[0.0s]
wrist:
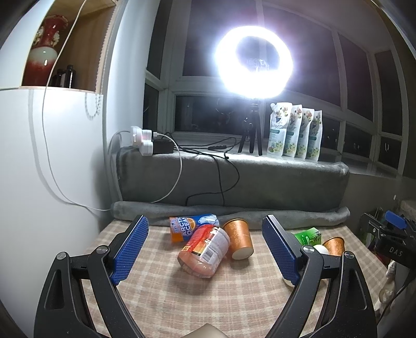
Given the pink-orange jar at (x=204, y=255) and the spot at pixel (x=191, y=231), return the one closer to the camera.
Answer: pink-orange jar at (x=204, y=255)
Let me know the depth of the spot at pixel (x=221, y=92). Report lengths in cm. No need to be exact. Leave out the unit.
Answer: 104
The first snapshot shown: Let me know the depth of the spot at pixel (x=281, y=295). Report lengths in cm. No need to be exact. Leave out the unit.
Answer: 22
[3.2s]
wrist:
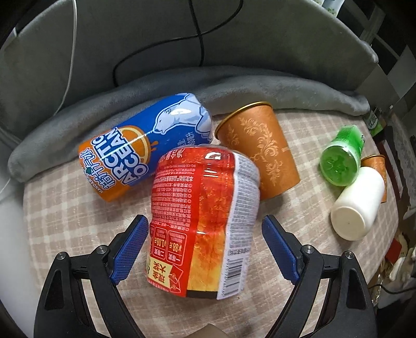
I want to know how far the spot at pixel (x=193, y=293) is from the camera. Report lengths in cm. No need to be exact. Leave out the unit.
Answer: 7
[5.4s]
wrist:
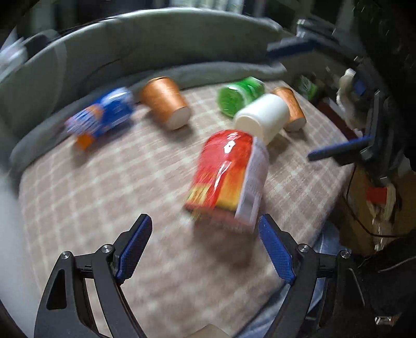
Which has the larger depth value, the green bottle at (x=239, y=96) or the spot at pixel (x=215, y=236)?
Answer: green bottle at (x=239, y=96)
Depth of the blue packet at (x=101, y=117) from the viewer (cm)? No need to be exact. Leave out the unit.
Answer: 21
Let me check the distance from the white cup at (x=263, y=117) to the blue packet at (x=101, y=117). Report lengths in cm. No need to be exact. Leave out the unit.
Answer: 25
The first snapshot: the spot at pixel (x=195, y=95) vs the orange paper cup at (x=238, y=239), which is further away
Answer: spot at pixel (x=195, y=95)
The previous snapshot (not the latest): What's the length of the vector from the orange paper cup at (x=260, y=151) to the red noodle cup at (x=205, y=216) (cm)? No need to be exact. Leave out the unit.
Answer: 8
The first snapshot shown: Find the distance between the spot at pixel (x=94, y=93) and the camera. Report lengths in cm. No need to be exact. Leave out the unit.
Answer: 34
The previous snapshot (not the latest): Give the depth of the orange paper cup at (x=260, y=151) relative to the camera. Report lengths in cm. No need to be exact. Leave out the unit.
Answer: 14
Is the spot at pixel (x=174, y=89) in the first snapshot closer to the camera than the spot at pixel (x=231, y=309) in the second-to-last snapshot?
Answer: No
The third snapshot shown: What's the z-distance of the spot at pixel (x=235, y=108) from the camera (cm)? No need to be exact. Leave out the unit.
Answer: 28
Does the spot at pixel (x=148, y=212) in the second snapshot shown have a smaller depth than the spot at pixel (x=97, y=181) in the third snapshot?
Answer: Yes
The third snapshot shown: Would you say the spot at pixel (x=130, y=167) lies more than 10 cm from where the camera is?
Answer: Yes
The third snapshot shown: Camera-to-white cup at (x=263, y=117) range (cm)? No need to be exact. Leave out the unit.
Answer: 21
